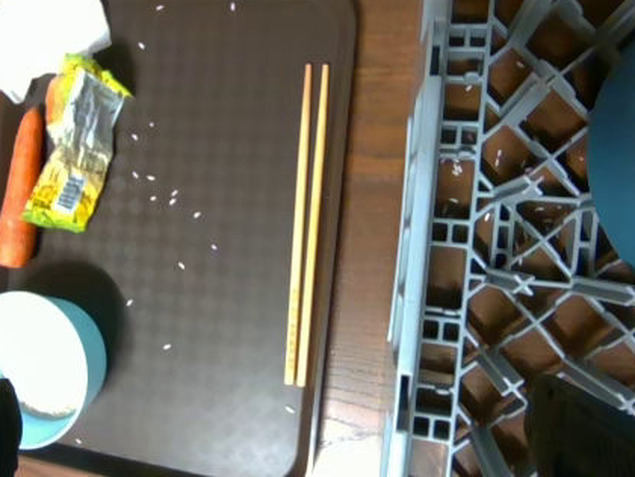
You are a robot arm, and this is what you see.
camera range to point [498, 379]: 11.2 in.
point [283, 386] to point [130, 168] straight line: 8.4 in.
point [334, 455] range from camera: 14.4 in.
point [499, 380] camera distance: 11.1 in.
distance between point [64, 417] and point [86, 179]: 7.7 in.
estimated depth of point [86, 179]: 15.1 in.
distance between point [499, 380] and point [334, 455]: 5.8 in.
depth at point [64, 417]: 15.2 in.
